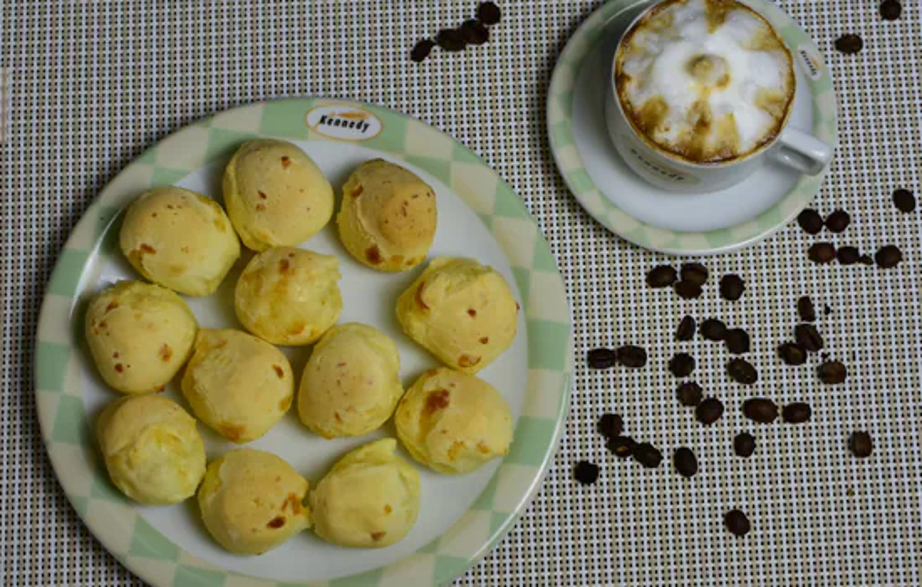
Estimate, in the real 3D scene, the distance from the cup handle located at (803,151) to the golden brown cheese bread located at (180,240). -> 24.6 cm
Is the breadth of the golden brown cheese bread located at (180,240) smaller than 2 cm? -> no
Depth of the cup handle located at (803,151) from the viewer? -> 52.0 cm
